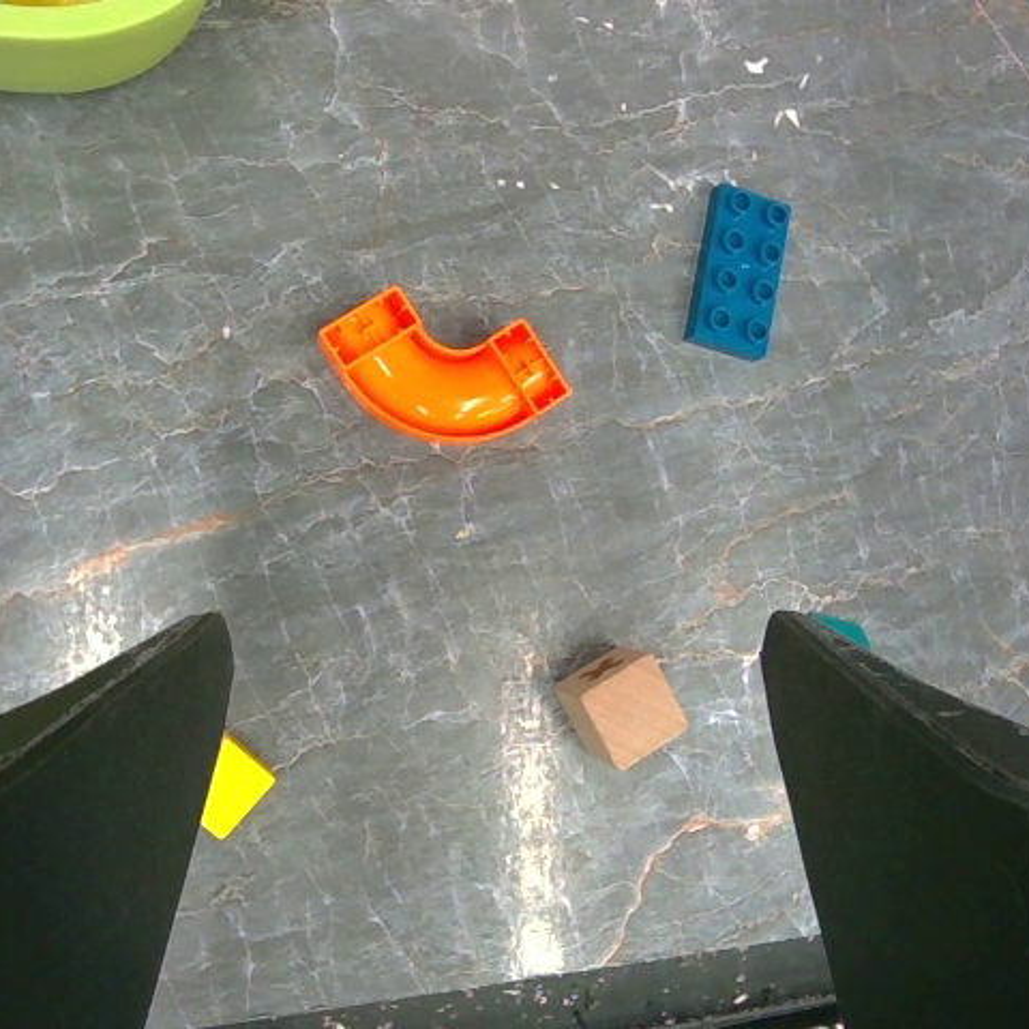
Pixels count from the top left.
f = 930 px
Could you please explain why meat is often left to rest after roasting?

Resting helps the meat hold on to its juices, so it stays moist when it is carved.

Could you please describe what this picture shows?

A few colourful toy pieces and blocks are scattered on a grey, marble-patterned surface, with two dark gripper fingers reaching in from the sides.

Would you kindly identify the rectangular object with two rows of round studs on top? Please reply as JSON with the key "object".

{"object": "toy building brick"}

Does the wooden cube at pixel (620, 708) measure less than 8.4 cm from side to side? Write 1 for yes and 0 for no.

1

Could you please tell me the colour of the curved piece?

Bright orange

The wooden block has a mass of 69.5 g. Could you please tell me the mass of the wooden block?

69.5 g

